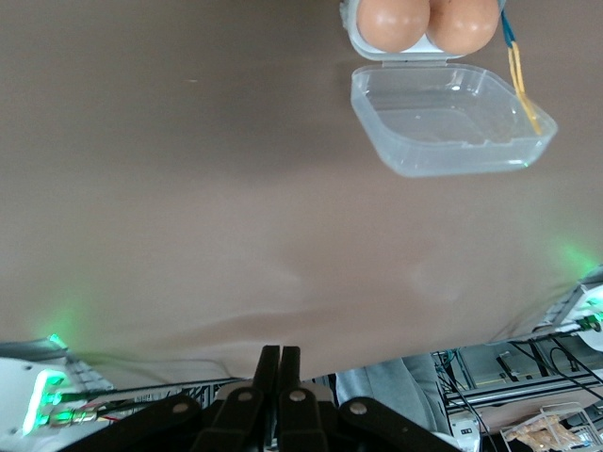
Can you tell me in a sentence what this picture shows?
A black gripper points across a smooth brownish table towards two brown eggs and an empty clear plastic container, with green-lit equipment and cables near the edges.

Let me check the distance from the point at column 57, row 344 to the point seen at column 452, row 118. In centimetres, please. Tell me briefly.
Roughly 58.9 cm in a straight line.

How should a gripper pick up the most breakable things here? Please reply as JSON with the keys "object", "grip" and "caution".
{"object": "brown egg", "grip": "close slowly around the widest part with light, even pressure", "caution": "the shell can crack if squeezed or knocked, so lift gently and set it down softly"}

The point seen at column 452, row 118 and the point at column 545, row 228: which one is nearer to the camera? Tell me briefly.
the point seen at column 452, row 118

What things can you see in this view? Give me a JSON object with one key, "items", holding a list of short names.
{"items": ["brown eggs", "white egg holder", "clear plastic container", "blue and yellow cord-like item", "black gripper", "brownish tabletop", "green lights", "cables", "grey fabric", "white wire basket"]}

